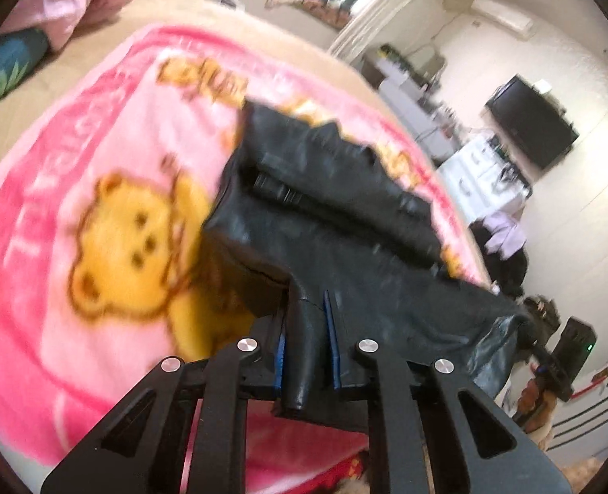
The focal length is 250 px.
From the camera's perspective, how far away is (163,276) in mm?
177

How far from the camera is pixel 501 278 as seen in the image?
3.766ft

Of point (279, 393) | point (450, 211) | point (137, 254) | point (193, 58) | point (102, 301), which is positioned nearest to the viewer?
point (279, 393)

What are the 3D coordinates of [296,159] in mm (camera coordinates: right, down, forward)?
(-10, -114, 311)

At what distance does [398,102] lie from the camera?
1.929 m

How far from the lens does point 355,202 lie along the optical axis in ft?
1.118

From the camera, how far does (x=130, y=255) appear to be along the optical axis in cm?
16.4

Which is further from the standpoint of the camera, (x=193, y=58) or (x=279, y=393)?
(x=193, y=58)

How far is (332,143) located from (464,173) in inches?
61.71

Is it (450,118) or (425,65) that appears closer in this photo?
(450,118)

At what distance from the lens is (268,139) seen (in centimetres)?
30.0

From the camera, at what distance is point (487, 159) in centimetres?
130.5

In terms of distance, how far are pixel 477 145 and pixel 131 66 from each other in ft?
6.466

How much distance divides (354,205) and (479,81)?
8.233 feet

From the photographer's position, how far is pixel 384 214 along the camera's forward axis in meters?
0.373

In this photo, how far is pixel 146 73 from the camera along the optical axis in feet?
0.942

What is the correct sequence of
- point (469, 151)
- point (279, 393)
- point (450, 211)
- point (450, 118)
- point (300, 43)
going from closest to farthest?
1. point (279, 393)
2. point (450, 211)
3. point (300, 43)
4. point (469, 151)
5. point (450, 118)

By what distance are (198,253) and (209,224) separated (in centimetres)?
2.8

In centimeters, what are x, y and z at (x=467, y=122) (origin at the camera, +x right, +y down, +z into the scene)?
(148.8, -112.1, 168.4)

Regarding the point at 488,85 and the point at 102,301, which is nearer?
the point at 102,301

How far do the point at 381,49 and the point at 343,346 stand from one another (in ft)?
11.026

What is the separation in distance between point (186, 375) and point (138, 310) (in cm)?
11.8

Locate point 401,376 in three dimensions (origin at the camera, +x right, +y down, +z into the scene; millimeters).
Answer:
(28, 38, 62)
